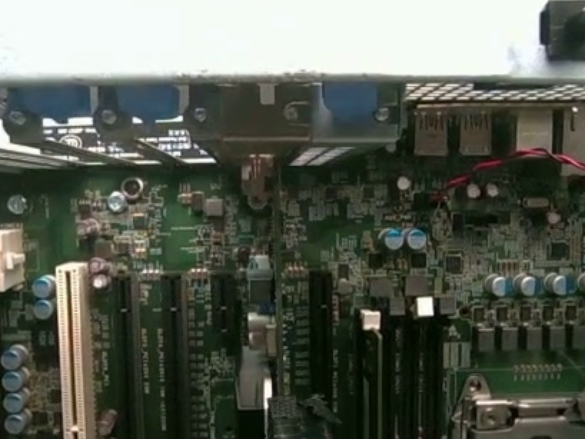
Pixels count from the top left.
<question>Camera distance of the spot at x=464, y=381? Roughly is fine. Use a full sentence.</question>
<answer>The range from the camera to the spot at x=464, y=381 is 10 in.</answer>
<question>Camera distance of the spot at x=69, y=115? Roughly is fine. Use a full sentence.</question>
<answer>The range from the camera to the spot at x=69, y=115 is 5 in.</answer>
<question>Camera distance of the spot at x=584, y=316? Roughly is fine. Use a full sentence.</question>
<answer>The range from the camera to the spot at x=584, y=316 is 10 in.</answer>
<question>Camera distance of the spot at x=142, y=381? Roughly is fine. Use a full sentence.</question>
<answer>The range from the camera to the spot at x=142, y=381 is 9 in.</answer>
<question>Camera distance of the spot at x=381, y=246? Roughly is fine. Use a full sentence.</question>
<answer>The range from the camera to the spot at x=381, y=246 is 9 in.</answer>
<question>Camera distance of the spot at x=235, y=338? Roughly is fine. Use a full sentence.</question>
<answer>The range from the camera to the spot at x=235, y=338 is 9 in.</answer>
